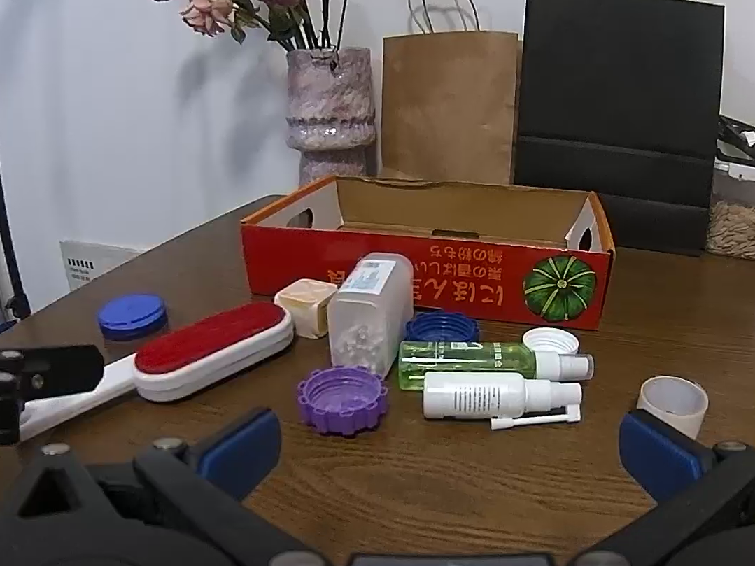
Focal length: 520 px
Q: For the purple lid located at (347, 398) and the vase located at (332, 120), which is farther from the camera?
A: the vase
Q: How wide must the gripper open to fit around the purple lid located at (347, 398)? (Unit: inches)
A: 2.1 in
